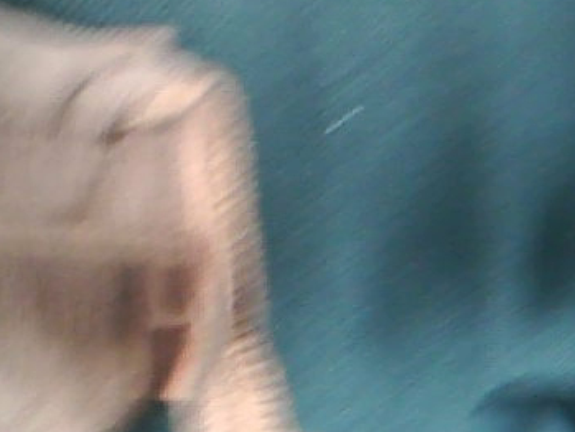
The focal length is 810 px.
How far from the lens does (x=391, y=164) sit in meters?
0.23

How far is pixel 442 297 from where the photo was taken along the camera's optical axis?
24.0 centimetres

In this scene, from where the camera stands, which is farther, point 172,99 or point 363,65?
point 363,65

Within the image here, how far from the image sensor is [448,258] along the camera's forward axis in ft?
0.79

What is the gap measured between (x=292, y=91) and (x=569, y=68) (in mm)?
114

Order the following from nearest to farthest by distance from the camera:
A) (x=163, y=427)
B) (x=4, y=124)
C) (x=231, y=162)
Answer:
(x=163, y=427)
(x=4, y=124)
(x=231, y=162)

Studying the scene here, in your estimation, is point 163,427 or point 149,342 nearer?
point 163,427

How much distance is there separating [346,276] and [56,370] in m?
0.08

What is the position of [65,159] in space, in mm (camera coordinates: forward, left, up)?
(176, 46, 12)

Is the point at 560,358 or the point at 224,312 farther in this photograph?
the point at 560,358

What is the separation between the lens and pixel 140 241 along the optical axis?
0.18 metres

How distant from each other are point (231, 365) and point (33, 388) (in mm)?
46

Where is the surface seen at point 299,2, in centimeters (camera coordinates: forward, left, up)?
(20.7, -0.3, 5.3)

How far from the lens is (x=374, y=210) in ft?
0.73

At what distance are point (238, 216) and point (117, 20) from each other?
0.169 feet

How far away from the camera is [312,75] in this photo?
210 mm

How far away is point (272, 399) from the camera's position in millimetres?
207

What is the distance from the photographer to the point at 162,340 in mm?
189

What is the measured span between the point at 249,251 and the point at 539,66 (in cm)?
12.3

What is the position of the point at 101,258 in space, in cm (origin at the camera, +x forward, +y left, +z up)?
(18.1, 4.0, -0.9)

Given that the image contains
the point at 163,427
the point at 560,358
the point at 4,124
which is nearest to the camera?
the point at 163,427

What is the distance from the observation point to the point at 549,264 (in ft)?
0.88

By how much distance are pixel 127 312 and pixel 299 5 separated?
0.09 meters
